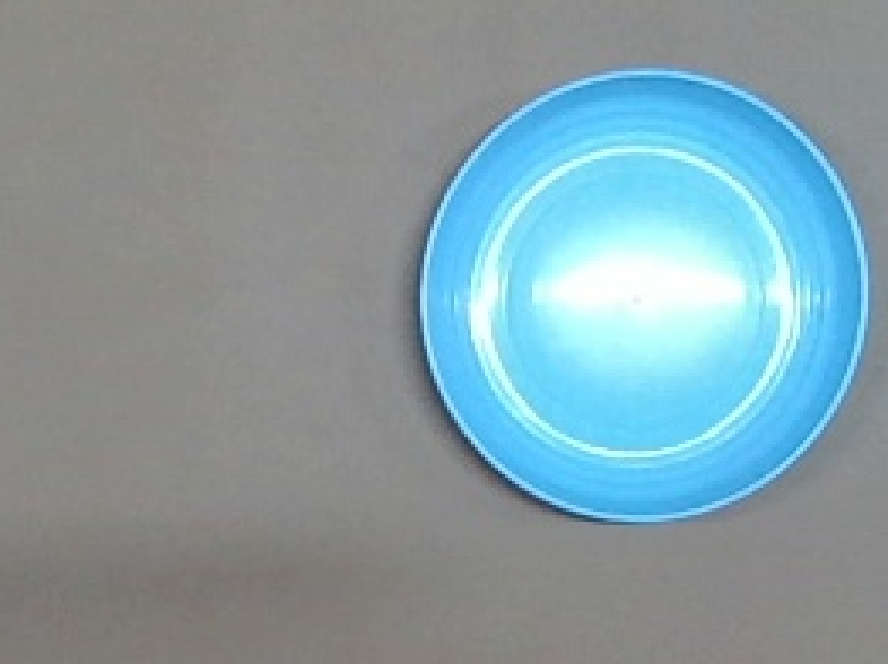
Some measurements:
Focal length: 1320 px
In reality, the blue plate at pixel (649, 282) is 7.7 inches wide.
